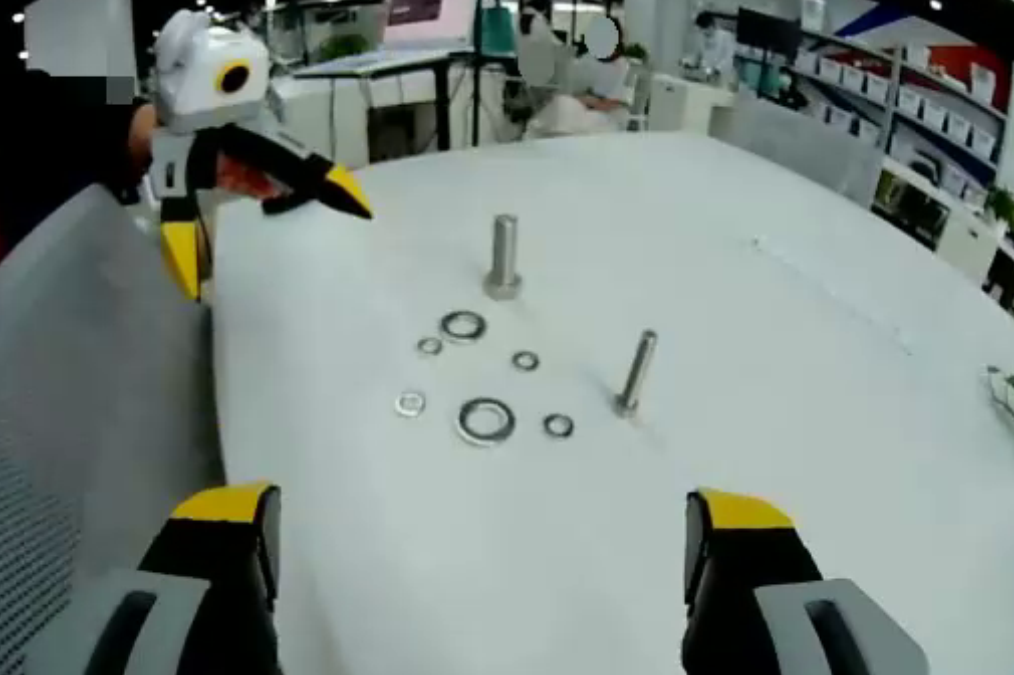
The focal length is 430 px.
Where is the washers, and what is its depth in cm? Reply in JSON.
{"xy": [488, 416], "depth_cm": 25.0}
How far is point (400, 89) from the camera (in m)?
1.882
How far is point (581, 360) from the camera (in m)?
0.288
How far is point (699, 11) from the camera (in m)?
3.094
